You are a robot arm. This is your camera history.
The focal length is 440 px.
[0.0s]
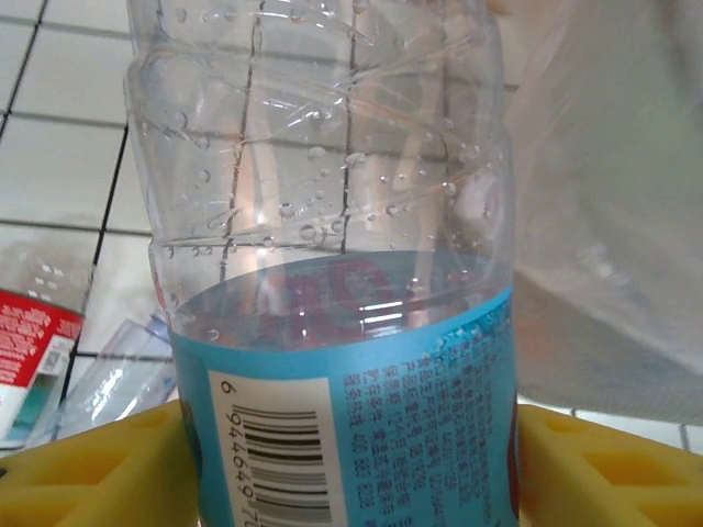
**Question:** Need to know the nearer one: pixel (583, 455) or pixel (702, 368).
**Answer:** pixel (583, 455)

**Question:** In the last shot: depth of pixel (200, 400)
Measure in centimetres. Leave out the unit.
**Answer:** 6.5

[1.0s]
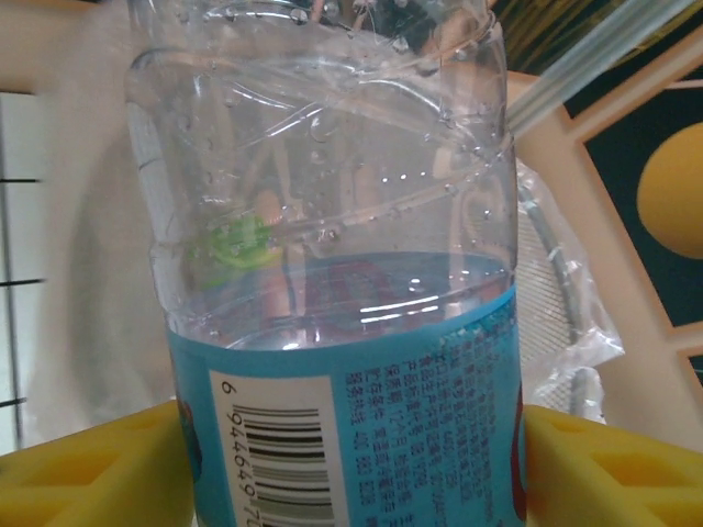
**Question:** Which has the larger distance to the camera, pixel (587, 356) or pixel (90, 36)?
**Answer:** pixel (90, 36)

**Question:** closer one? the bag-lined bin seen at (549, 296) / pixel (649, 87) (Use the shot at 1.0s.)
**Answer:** bag-lined bin seen at (549, 296)

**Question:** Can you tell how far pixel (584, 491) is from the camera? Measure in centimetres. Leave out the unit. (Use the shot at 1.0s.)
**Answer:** 6.6

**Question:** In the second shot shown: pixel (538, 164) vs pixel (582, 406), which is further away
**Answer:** pixel (538, 164)

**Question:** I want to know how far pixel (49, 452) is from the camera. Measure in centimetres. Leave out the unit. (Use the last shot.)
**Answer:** 7.0

